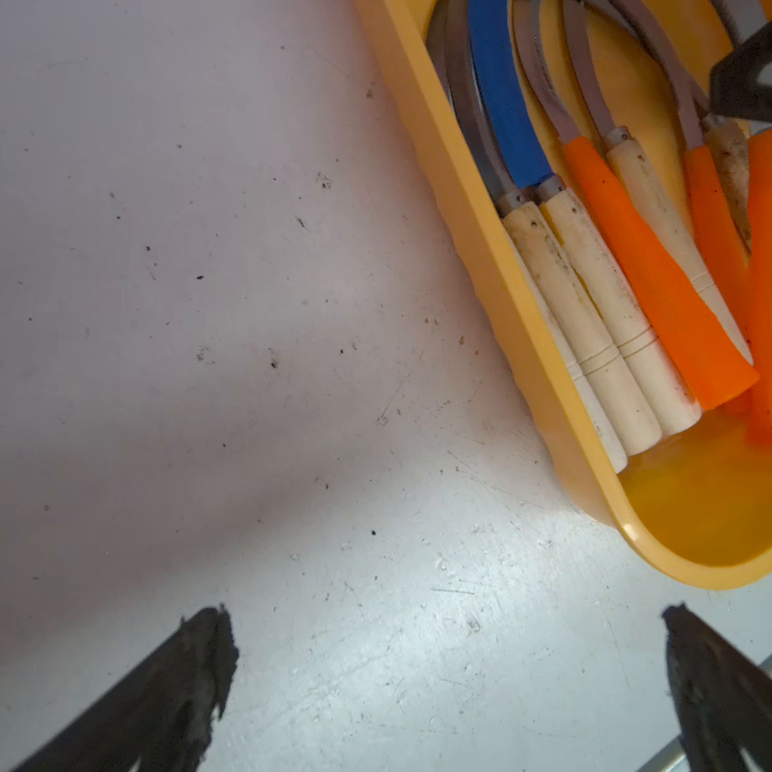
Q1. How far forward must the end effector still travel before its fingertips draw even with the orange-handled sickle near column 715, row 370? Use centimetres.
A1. 12.7 centimetres

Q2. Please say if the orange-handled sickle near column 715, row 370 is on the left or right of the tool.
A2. right

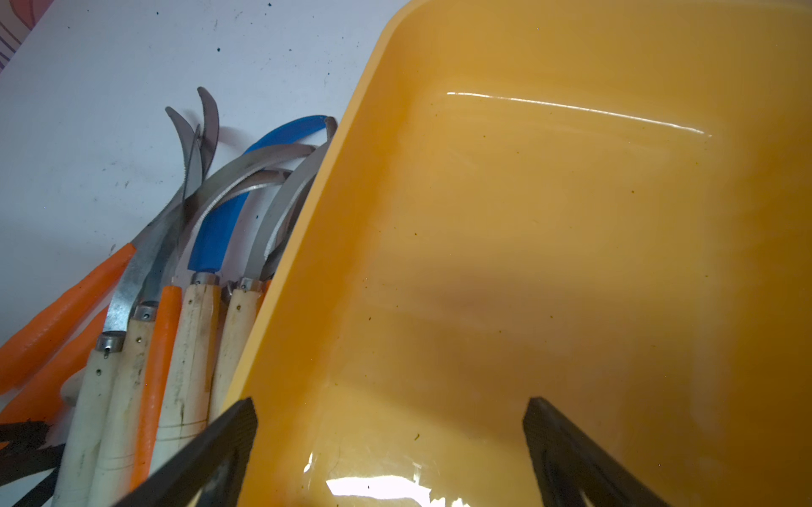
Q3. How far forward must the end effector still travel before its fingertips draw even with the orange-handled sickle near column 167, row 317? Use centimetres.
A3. 8.5 centimetres

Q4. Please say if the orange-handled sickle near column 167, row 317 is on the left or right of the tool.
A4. left

